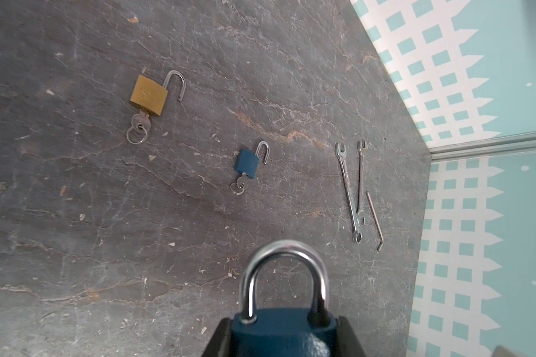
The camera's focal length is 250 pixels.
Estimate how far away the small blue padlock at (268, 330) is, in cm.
8.4
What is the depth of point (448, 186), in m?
0.72
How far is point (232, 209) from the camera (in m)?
0.28
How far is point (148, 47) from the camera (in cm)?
22.2
